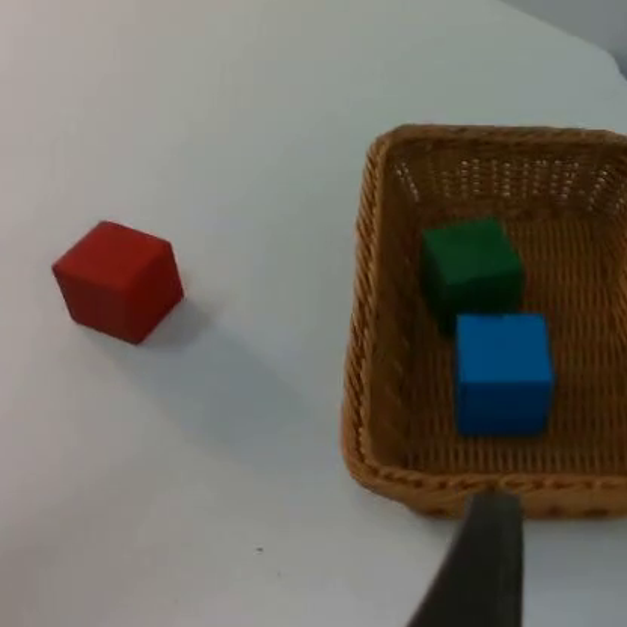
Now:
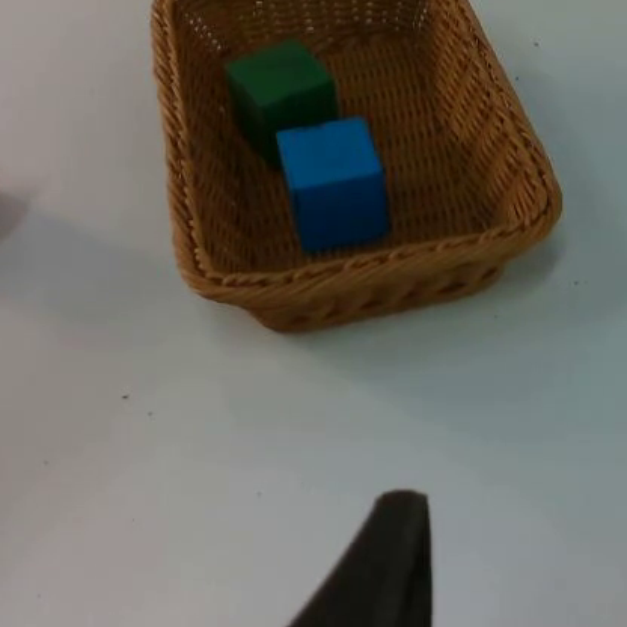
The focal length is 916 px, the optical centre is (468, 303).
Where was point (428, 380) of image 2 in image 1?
[555, 608]
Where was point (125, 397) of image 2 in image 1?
[260, 549]
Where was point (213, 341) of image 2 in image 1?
[352, 507]
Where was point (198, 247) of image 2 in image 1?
[362, 427]
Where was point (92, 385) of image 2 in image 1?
[233, 528]
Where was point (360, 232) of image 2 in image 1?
[516, 427]
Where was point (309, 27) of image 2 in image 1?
[506, 193]
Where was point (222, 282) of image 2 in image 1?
[379, 473]
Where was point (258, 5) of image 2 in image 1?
[463, 165]
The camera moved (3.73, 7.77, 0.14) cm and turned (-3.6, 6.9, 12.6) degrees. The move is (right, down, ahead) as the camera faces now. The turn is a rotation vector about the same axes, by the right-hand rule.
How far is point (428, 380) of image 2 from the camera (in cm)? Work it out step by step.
Same point in image 1: (555, 608)
Lens distortion: small
Corrected for the turn = (555, 608) rotated by (3.6, -6.9, -12.6) degrees = (501, 530)
Shift in y = 530 − 380 = 150 px
Pixels from centre = 530 − 303 = 227 px
Depth = (focal length × move down − pixels from centre × move ahead) ÷ shift = (916 × 7.77 − 227 × 0.14) ÷ 150 = (7117.32 − 31.78) ÷ 150 = 7085.54 ÷ 150 = 47.2 cm
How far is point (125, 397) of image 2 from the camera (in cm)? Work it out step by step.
Same point in image 1: (260, 549)
Lens distortion: small
Corrected for the turn = (260, 549) rotated by (3.6, -6.9, -12.6) degrees = (200, 547)
Shift in y = 547 − 397 = 150 px
Pixels from centre = 547 − 303 = 244 px
Depth = (focal length × move down − pixels from centre × move ahead) ÷ shift = (916 × 7.77 − 244 × 0.14) ÷ 150 = (7117.32 − 34.16) ÷ 150 = 7083.16 ÷ 150 = 47.2 cm
